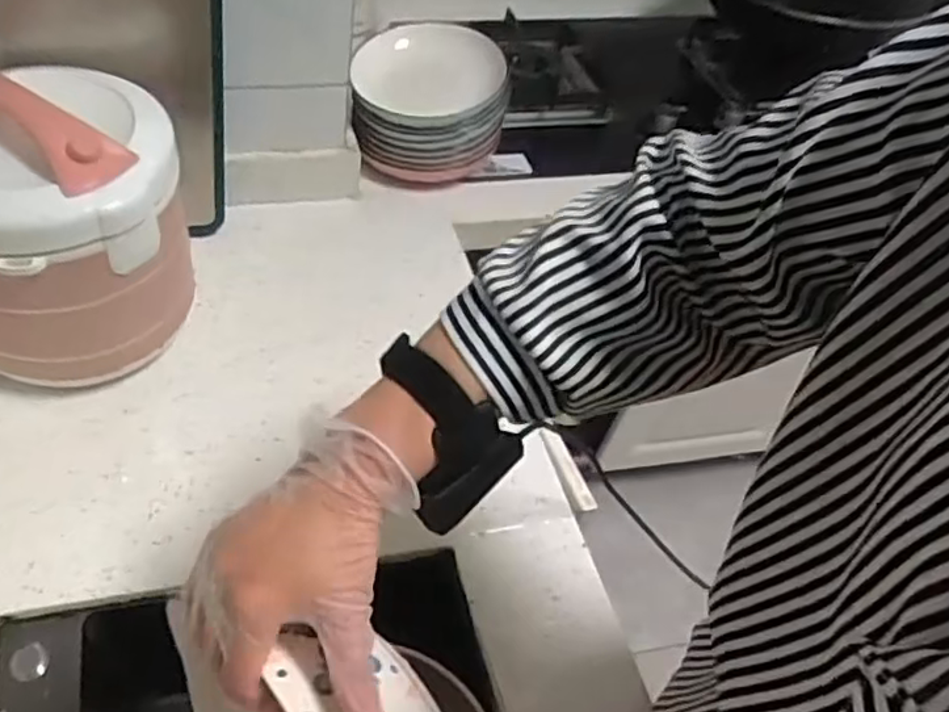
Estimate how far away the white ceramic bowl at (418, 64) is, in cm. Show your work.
Edge pixels: (349, 72), (507, 71)
Real size ≈ 19.2 cm
Size in pixels = √((507 − 349)² + (72 − 71)²) = 158 px
Focal length ≈ 770 px
Distance from the camera = focal length × real size ÷ size in pixels = 770 × 19.2 ÷ 158 = 93.6 cm
